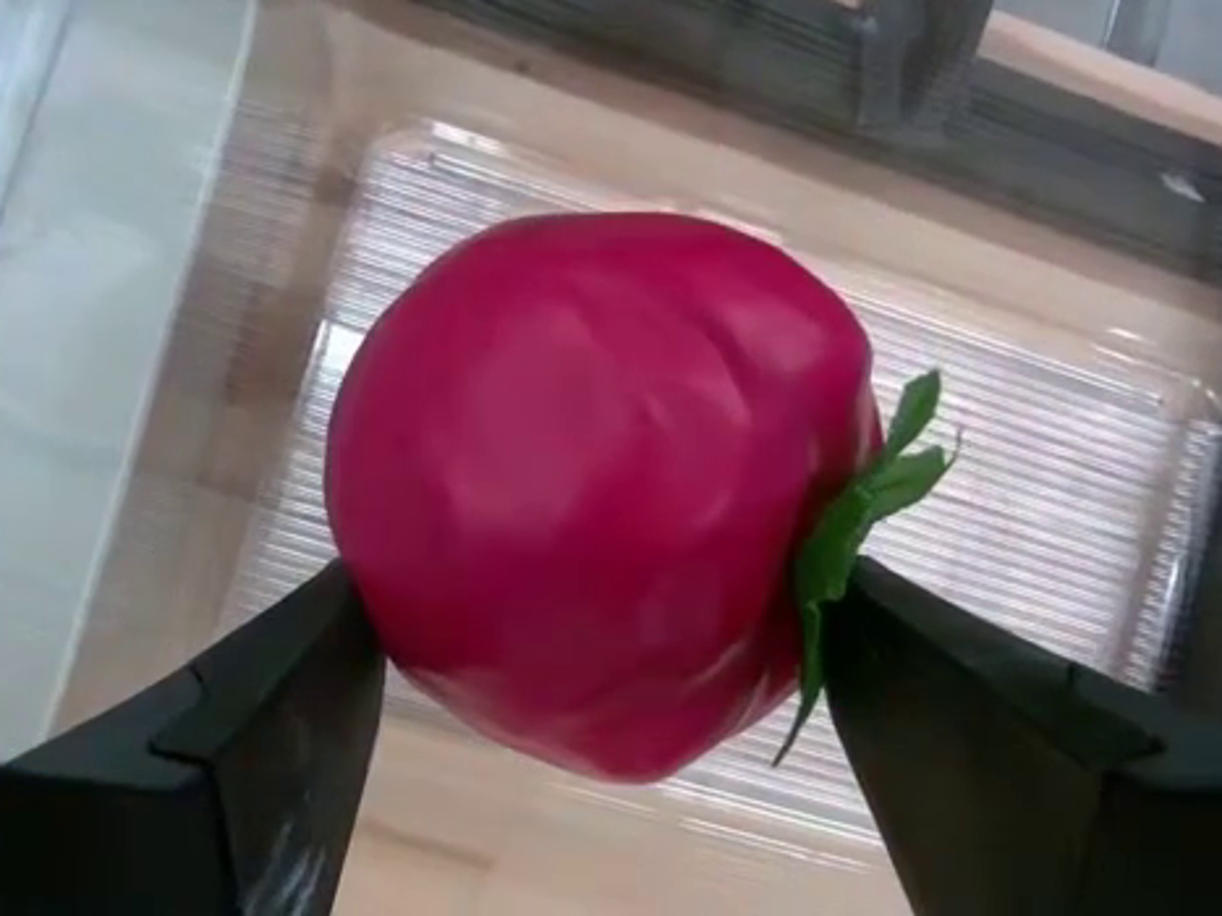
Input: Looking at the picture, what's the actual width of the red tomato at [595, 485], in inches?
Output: Around 2.1 in.
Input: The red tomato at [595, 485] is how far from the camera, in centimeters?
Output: Around 7.7 cm.
